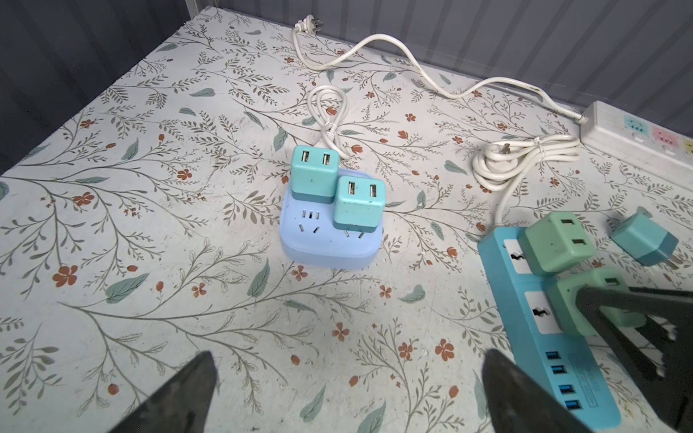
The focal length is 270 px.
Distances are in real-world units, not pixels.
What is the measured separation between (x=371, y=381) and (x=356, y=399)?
17mm

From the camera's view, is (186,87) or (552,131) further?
(552,131)

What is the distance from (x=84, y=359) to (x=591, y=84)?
2.510 ft

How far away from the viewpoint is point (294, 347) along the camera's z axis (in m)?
0.22

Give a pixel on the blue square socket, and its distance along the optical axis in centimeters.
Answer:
(325, 247), 24.0 centimeters

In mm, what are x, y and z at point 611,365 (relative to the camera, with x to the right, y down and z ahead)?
(249, 130, 252)

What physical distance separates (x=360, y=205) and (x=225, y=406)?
17.2 cm

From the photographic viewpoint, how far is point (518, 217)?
1.066 feet

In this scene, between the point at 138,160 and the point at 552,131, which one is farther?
the point at 552,131

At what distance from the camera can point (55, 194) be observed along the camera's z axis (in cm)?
26.5

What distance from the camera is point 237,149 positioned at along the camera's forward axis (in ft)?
1.06

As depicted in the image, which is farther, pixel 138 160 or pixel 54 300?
pixel 138 160

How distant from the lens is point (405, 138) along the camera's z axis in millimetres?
371

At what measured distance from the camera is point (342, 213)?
22.6cm

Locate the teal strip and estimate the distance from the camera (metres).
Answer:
(545, 346), 0.222 metres

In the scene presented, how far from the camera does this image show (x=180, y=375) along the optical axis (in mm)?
81

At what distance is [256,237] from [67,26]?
345 millimetres

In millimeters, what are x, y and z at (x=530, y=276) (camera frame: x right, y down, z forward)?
(174, 53, 253)

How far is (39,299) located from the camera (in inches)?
8.63
